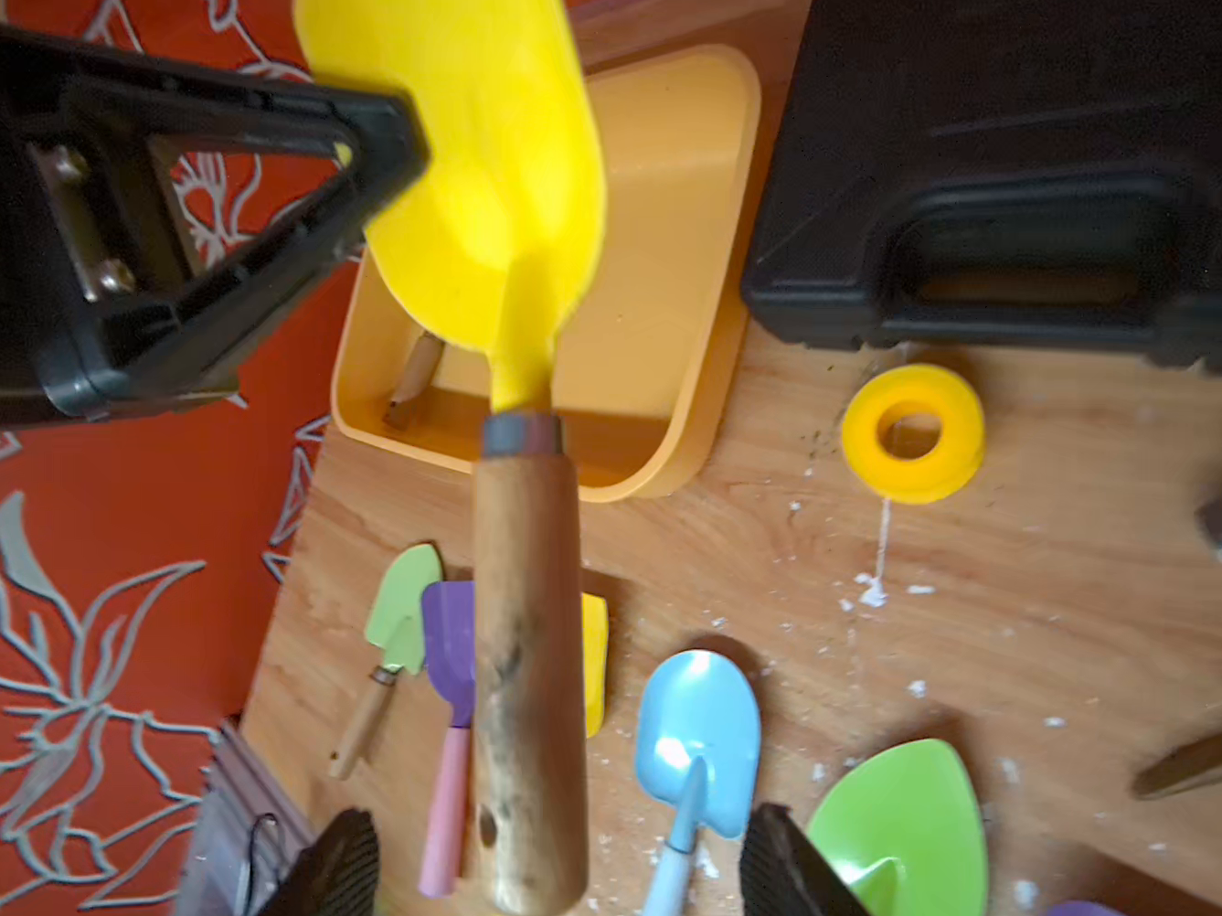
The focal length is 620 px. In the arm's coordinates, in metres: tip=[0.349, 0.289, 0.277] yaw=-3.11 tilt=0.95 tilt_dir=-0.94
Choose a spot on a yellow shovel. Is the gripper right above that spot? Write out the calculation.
Yellow shovel: pixel (448, 29)
Going straight down, the gripper lands at: (907, 732)
Gap right in the picture ≈ -0.022 m
Gap up in the picture ≈ 0.153 m
Picture right, in the arm's axes = (cos(yaw), sin(yaw)) = (cos(-3.11), sin(-3.11)) = (-1.000, -0.032)
Picture up, in the arm's axes = (-sin(yaw), cos(yaw)) = (0.032, -1.000)
Move = gap right × picture right + gap up × picture up = -0.022 × (-1.000, -0.032) + 0.153 × (0.032, -1.000) = (0.027, -0.152) m
Goal = tip + move = (0.349, 0.289) + (0.027, -0.152) = (0.376, 0.137) m
Length of the move = √(0.027² + (-0.152)²) = 0.154 m
Lined up (within 0.02 m)? 0.154 ≥ 0.02, so no
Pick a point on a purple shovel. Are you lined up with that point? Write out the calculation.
Purple shovel: pixel (448, 601)
Going straight down, the gripper lands at: (907, 732)
Gap right in the picture ≈ -0.303 m
Gap up in the picture ≈ 0.075 m
Picture right, in the arm's axes = (cos(yaw), sin(yaw)) = (cos(-3.11), sin(-3.11)) = (-1.000, -0.032)
Picture up, in the arm's axes = (-sin(yaw), cos(yaw)) = (0.032, -1.000)
Move = gap right × picture right + gap up × picture up = -0.303 × (-1.000, -0.032) + 0.075 × (0.032, -1.000) = (0.305, -0.065) m
Goal = tip + move = (0.349, 0.289) + (0.305, -0.065) = (0.654, 0.224) m
Length of the move = √(0.305² + (-0.065)²) = 0.312 m
Lined up (within 0.02 m)? 0.312 ≥ 0.02, so no
